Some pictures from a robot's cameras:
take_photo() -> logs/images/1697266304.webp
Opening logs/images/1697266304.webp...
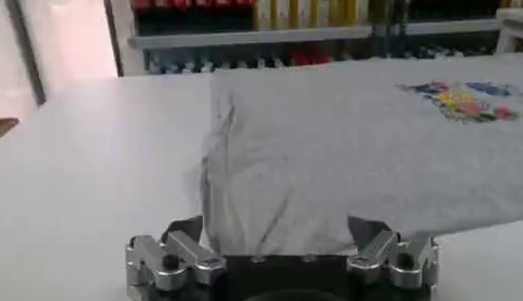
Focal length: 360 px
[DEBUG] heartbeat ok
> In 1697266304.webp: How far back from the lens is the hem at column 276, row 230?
0.24m.
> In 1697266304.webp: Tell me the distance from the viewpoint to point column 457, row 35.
1.55m.
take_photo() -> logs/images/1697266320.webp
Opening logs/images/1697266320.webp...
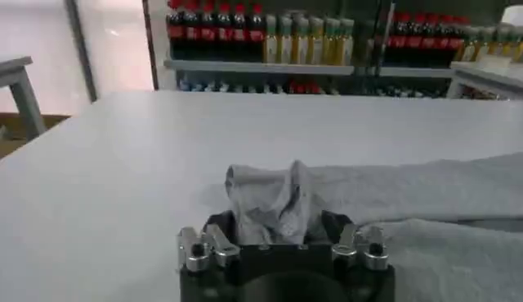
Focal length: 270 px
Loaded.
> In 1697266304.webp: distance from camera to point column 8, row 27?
1.75m.
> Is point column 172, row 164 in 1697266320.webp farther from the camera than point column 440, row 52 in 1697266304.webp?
No.
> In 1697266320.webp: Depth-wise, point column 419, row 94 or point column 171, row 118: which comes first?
Point column 171, row 118.
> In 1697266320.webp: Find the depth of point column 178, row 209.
0.24m.
